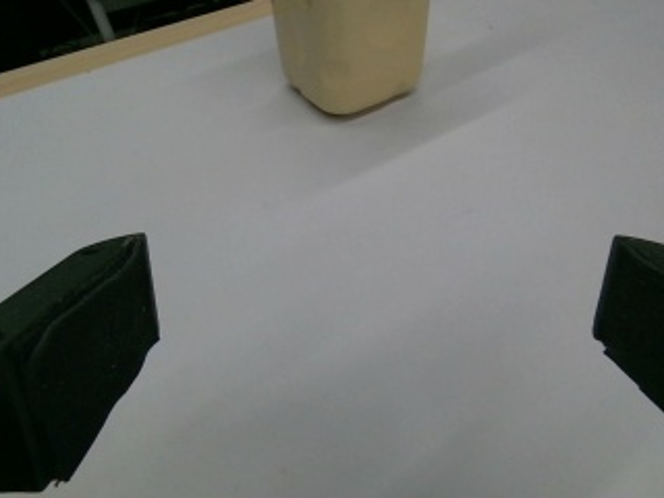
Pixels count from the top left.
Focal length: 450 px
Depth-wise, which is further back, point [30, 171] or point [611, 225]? point [30, 171]
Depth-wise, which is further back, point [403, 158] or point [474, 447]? point [403, 158]
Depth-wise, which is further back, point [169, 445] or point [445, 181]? point [445, 181]
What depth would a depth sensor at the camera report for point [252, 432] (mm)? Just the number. 166
